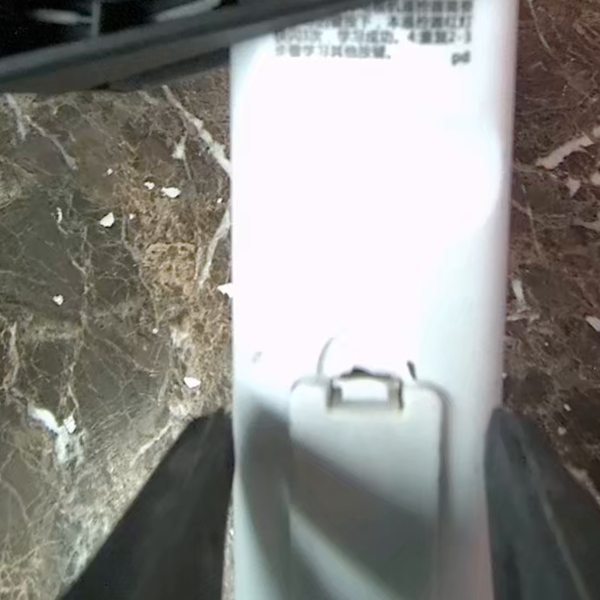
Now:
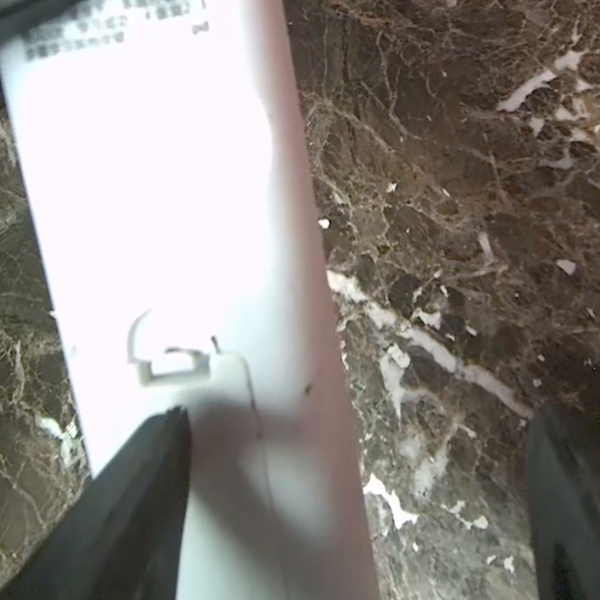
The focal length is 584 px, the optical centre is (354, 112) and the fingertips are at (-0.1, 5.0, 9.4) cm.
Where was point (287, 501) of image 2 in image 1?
[456, 545]
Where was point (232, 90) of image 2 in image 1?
[470, 126]
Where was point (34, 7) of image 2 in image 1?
[319, 9]
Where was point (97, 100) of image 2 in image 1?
[335, 108]
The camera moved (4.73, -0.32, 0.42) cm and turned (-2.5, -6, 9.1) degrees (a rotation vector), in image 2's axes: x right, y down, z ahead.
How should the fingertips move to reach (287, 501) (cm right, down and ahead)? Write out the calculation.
Match in image 1: (456, 545)
Lens distortion: small
Without the rotation = (456, 545) rotated by (2.5, 6, -9.1) degrees = (582, 493)
Parallax in x = 582 - 287 = 295 px
Pixels from centre = 582 - 354 = 228 px
Depth = (focal length * move right - pixels from centre * move ahead) / parallax = (584 * 4.73 - 228 * 0.42) / 295 = (2762.32 - 95.76) / 295 = 2666.56 / 295 = 9.0 cm
Right of the camera ≈ -1.0 cm
Down from the camera ≈ 5.6 cm
Offset = (right, down, depth) - fingertips = (-1.0, 5.6, 9.0) - (-0.1, 5.0, 9.4) = (-0.9, 0.6, -0.4) cm
Between the fingers? yes
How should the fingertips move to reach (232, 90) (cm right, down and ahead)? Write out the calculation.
Match in image 1: (470, 126)
Lens distortion: small
Without the rotation = (470, 126) rotated by (2.5, 6, -9.1) degrees = (534, 77)
Parallax in x = 534 - 232 = 302 px
Pixels from centre = 534 - 354 = 180 px
Depth = (focal length * move right - pixels from centre * move ahead) / parallax = (584 * 4.73 - 180 * 0.42) / 302 = (2762.32 - 75.6) / 302 = 2686.72 / 302 = 8.9 cm
Right of the camera = (x - centre x) * depth / focal length = (232 - 354) * 8.9 / 584 = -1.9 cm
Down from the camera = (y - centre y) * depth / focal length = (90 - 112) * 8.9 / 584 = -0.3 cm
Offset = (right, down, depth) - fingertips = (-1.9, -0.3, 8.9) - (-0.1, 5.0, 9.4) = (-1.8, -5.3, -0.5) cm
Between the fingers? no
